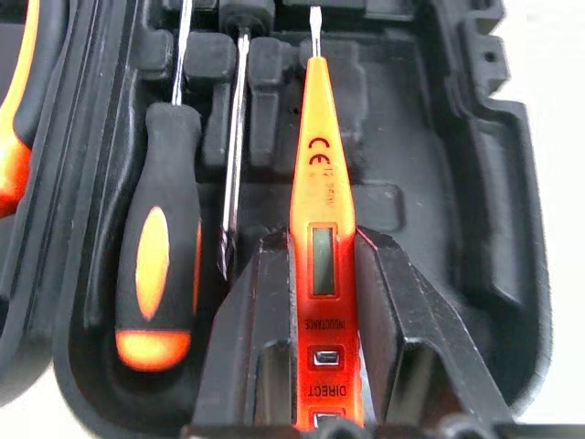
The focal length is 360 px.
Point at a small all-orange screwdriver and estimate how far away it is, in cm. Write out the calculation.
Position in the image: (321, 237)
Opposite edges: (290, 219), (354, 217)
Size in pixels = sqrt((354 - 290)^2 + (219 - 217)^2) = 64 px
Real size ≈ 1.6 cm
Depth = focal length * real size / size in pixels = 360 * 1.6 / 64 = 9.0 cm
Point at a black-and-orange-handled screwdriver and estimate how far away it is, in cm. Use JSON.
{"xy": [160, 246], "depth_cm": 10.4}
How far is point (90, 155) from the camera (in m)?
0.110
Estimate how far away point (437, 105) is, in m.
0.141
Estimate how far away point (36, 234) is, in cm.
10.2
